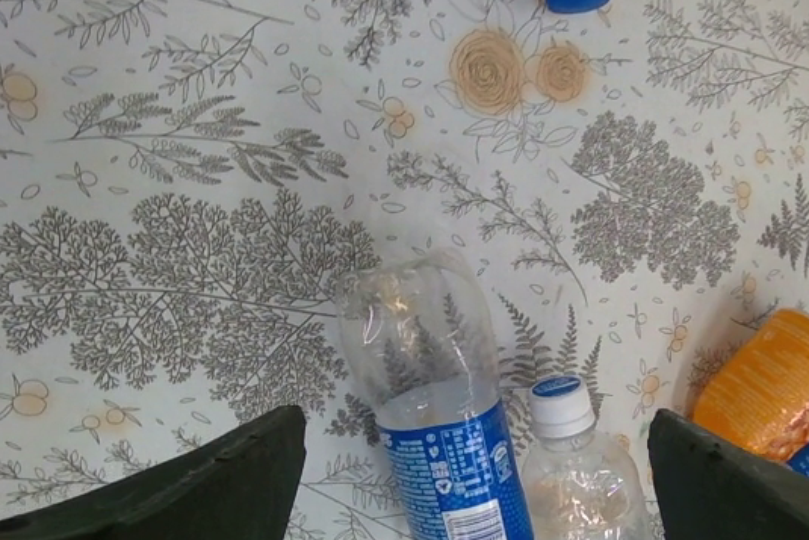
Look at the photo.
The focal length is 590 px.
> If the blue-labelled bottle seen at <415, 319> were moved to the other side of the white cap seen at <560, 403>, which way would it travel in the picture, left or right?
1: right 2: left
1
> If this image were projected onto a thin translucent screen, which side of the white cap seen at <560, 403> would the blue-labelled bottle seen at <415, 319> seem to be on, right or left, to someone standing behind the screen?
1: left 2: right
2
